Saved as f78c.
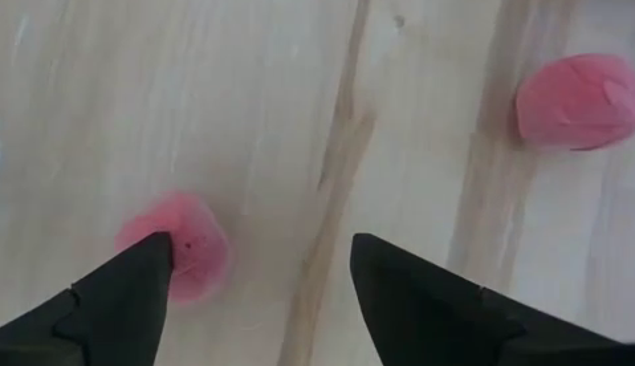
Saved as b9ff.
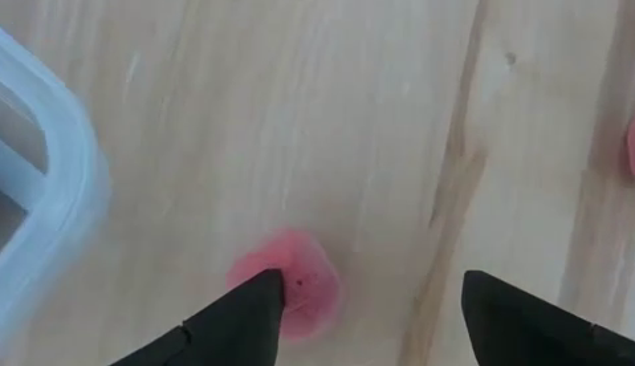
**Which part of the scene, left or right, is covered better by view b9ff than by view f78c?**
Left.

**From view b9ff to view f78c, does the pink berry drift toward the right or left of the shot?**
Left.

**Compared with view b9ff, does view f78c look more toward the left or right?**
Right.

